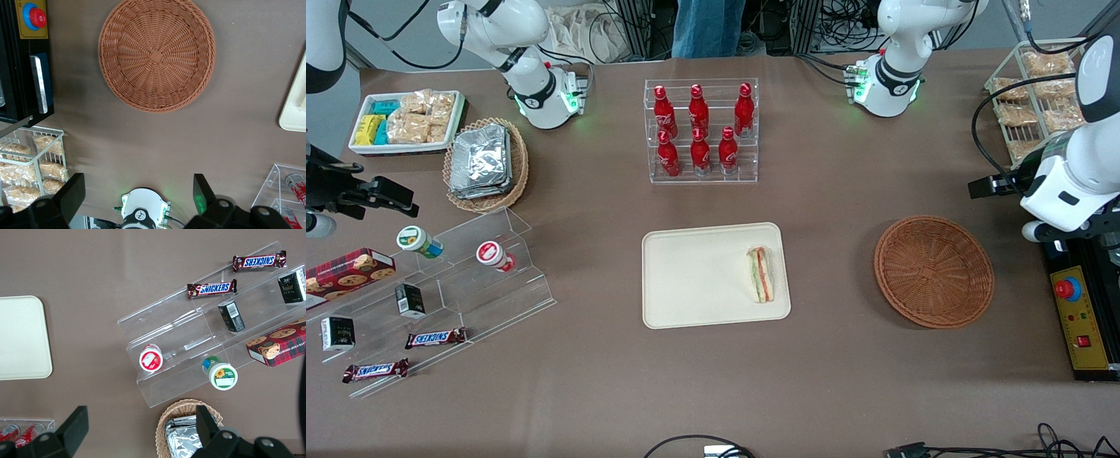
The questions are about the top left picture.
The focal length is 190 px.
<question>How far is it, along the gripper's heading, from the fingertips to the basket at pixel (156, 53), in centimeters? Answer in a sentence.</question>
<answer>In the gripper's forward direction, the gap from the tips to the basket at pixel (156, 53) measures 35.9 cm.</answer>
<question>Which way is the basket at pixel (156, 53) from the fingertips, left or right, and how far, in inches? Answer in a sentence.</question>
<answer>The left-right offset of the basket at pixel (156, 53) with respect to the end effector is 0.8 in to the right.</answer>
